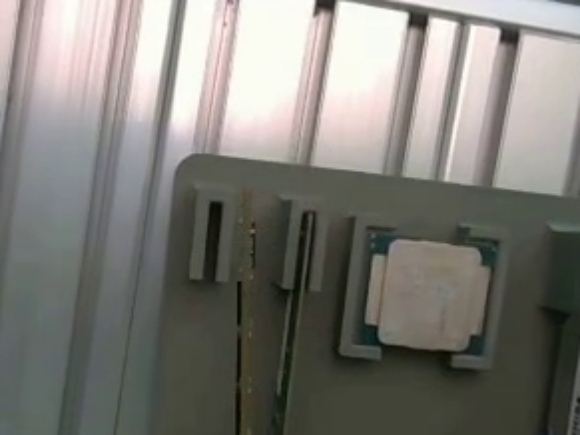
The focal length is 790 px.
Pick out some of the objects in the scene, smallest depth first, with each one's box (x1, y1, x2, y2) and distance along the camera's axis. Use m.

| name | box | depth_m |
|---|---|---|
| gray plastic holder | [279, 196, 329, 293] | 0.304 |
| gray plastic holder | [187, 186, 239, 283] | 0.307 |

